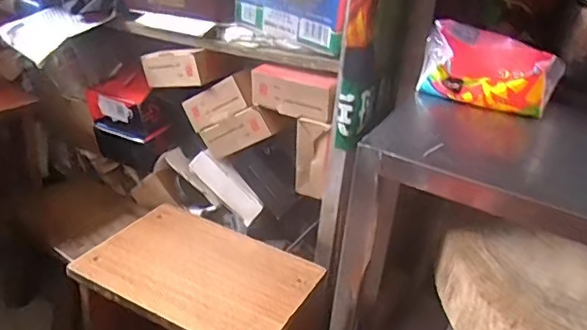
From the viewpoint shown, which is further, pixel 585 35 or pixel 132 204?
pixel 132 204

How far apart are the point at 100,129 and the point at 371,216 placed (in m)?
0.499

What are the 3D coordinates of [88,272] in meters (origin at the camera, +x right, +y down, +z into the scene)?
(-0.273, 0.143, 0.689)

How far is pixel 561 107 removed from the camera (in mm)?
593

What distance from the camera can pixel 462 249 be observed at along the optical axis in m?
0.695

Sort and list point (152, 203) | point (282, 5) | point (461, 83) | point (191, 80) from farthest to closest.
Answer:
point (152, 203), point (191, 80), point (282, 5), point (461, 83)

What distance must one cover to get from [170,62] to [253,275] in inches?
13.88

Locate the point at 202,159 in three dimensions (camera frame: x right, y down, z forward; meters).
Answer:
(-0.146, -0.009, 0.829)

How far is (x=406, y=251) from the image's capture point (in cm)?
95.6

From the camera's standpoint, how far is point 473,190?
0.415 metres

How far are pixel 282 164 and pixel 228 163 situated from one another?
0.087m

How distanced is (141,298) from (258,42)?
38.3 cm

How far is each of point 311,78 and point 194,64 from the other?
7.76 inches

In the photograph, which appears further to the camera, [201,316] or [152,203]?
[152,203]

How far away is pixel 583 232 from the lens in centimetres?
38.7

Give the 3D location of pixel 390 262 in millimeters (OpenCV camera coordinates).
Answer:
(181, 184, 973)

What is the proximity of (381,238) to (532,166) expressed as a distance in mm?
231

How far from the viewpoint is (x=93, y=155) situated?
3.228 ft

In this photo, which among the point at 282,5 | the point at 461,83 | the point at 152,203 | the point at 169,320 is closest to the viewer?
the point at 461,83

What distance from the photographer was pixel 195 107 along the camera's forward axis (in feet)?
2.674

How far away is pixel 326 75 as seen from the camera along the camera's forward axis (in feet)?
2.248

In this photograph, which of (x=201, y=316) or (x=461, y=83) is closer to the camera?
(x=461, y=83)

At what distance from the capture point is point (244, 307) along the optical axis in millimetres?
660
